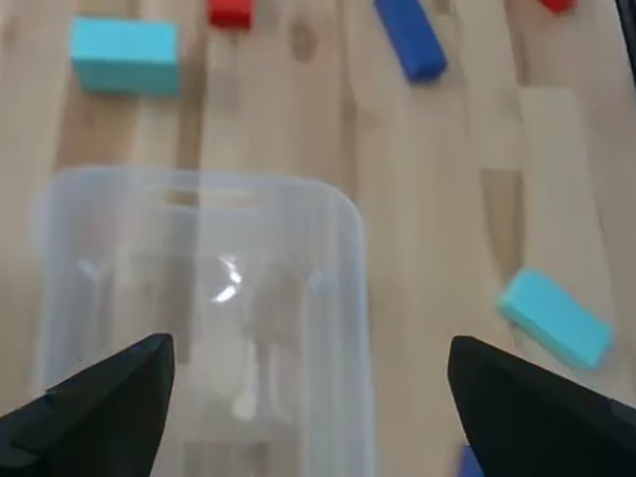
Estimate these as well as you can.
is the robot hand on the right or left of the white bin seen at (211, 258) in this shot? Answer: right
To get the white bin seen at (211, 258) over to the teal block seen at (536, 303), would it have to go right or left in the image? Answer: right
